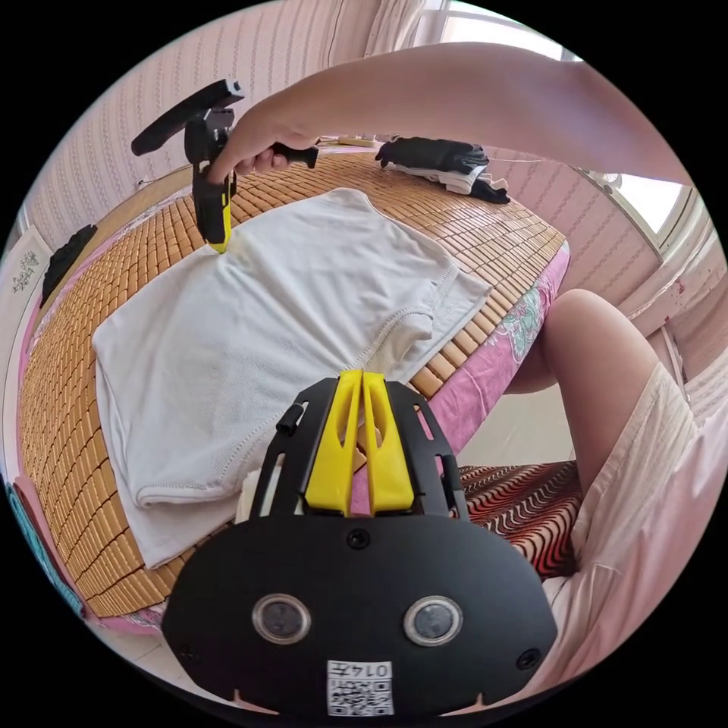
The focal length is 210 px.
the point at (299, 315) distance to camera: 22.5 cm
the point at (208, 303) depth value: 21.9 cm
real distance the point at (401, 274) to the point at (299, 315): 14.5 cm
